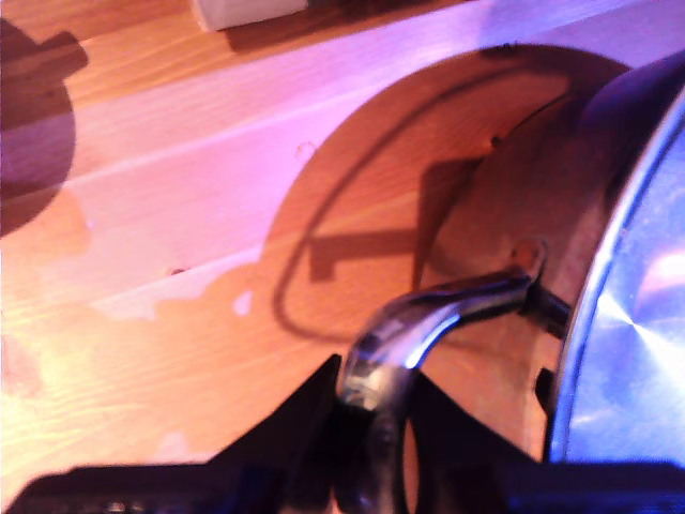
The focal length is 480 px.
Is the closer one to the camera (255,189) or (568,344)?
(568,344)

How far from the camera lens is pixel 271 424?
3.64 inches

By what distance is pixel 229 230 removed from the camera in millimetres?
193

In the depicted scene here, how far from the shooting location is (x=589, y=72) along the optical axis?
0.684ft

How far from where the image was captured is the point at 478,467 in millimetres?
65

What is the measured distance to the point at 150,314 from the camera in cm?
19.1

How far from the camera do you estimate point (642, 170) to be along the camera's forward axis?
0.089 metres

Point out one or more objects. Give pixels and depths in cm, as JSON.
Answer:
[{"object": "small loop handle", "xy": [429, 316], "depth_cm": 9.7}]

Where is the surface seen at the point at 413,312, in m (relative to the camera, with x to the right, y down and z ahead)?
(0.012, 0.009, 0.098)

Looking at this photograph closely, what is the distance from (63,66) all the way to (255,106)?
0.069 m

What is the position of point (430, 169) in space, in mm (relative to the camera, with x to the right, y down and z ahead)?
(32, -41, 203)

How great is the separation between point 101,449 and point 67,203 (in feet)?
0.319

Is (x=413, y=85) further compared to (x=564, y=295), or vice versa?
(x=413, y=85)

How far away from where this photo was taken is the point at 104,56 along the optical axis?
0.586 ft

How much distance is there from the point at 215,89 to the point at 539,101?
134 mm

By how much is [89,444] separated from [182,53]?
15.7 cm

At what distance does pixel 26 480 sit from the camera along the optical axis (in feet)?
0.625
